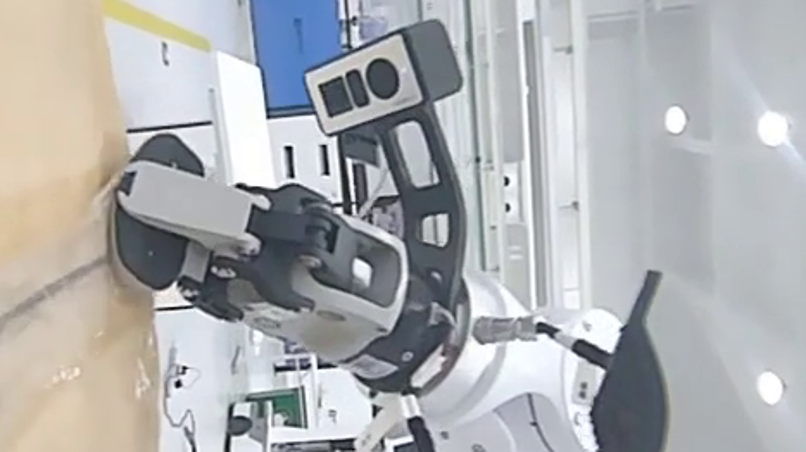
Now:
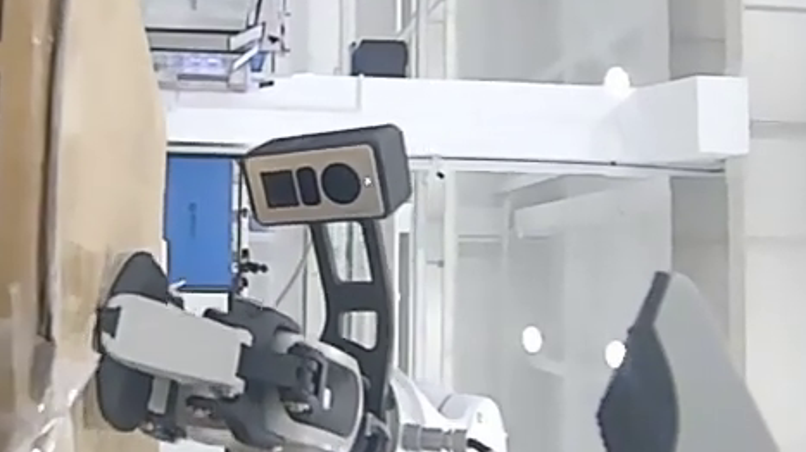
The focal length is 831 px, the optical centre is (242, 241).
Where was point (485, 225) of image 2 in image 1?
[618, 1]
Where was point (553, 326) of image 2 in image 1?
[698, 104]
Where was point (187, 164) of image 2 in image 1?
out of view
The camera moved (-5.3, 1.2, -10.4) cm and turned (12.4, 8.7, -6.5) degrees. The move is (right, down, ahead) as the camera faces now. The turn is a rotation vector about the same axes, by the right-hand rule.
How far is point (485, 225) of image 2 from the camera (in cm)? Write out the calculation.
Same point in image 1: (618, 1)
Lens distortion: small
Corrected for the turn = (618, 1) rotated by (-12.4, -8.7, 6.5) degrees = (478, 228)
Disparity in x = 478 − 485 = -7 px, too small to triangulate
Depth ≈ 683.6 cm
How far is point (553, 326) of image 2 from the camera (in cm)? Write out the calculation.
Same point in image 1: (698, 104)
Lens distortion: small
Corrected for the turn = (698, 104) rotated by (-12.4, -8.7, 6.5) degrees = (545, 330)
Disparity in x = 545 − 553 = -8 px, too small to triangulate
Depth ≈ 654.7 cm
